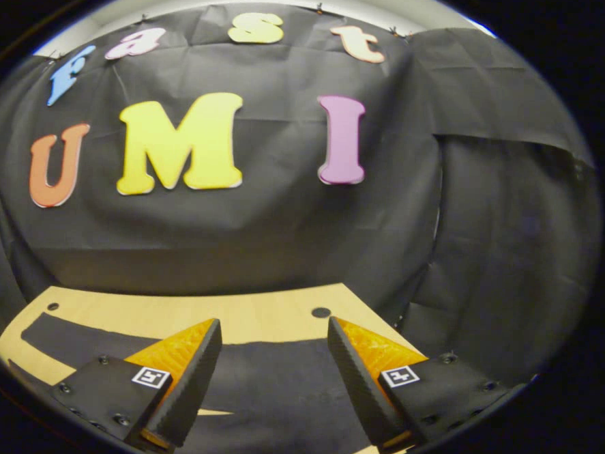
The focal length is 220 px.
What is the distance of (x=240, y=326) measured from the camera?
0.428 metres

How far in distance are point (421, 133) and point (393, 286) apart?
64.1cm

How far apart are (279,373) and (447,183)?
857 mm

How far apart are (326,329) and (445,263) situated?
61.1cm

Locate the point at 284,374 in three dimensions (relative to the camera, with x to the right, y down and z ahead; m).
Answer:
(-0.020, 0.277, 0.286)

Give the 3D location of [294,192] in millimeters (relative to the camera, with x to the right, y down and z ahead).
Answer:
(-20, -102, 561)

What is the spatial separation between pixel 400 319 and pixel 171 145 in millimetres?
1153

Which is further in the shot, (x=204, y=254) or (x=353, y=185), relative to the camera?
(x=353, y=185)

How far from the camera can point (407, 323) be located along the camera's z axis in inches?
32.90

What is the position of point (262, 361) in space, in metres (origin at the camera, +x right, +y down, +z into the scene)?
(-0.062, 0.269, 0.313)

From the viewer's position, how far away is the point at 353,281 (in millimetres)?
724

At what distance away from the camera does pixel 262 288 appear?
61.7 centimetres

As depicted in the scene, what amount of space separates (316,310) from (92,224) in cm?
67.8

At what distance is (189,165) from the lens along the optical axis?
46.8cm

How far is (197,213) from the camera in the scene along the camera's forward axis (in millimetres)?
493

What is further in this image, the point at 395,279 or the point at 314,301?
the point at 395,279

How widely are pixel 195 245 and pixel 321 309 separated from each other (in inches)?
14.84

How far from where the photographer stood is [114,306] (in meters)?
0.396

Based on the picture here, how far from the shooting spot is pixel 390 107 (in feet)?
1.895

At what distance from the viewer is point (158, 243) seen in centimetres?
47.8
